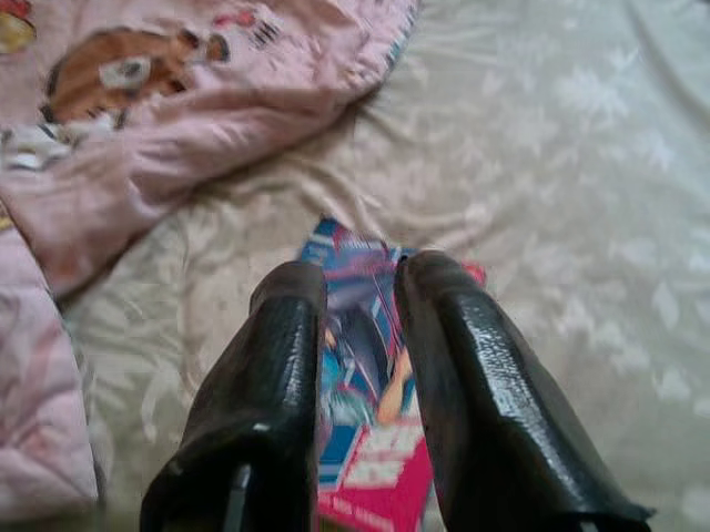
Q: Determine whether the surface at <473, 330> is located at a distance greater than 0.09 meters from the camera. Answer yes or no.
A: No
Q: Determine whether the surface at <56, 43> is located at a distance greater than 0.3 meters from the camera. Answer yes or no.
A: Yes
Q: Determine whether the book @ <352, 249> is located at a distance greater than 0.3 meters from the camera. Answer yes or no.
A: Yes
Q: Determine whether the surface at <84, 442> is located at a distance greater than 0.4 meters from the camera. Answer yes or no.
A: No
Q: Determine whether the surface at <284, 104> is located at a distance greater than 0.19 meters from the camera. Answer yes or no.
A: Yes
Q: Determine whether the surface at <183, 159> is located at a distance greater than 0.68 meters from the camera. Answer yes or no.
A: No
